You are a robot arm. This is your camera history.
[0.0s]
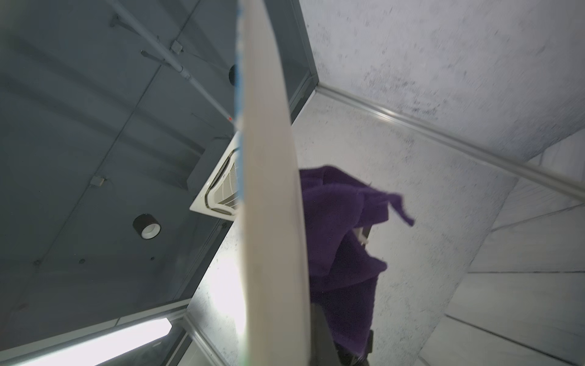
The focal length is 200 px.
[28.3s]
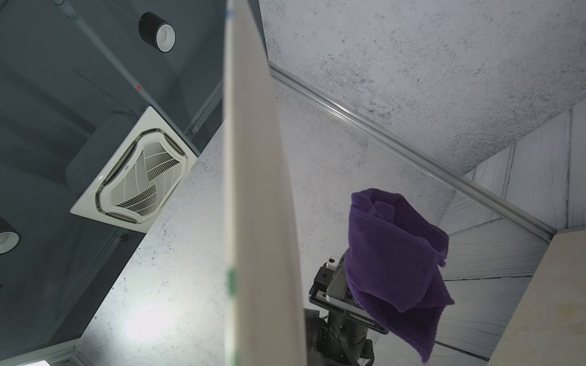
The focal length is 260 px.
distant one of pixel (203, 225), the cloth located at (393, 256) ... Pixel (203, 225).
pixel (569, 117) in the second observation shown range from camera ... 19 inches.
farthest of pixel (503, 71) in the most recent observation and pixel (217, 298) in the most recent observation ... Pixel (217, 298) in the most recent observation.
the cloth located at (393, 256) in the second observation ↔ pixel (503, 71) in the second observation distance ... 17 inches.
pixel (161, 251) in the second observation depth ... 28 inches.
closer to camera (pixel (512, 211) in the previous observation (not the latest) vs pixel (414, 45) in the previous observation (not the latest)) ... Pixel (414, 45) in the previous observation (not the latest).
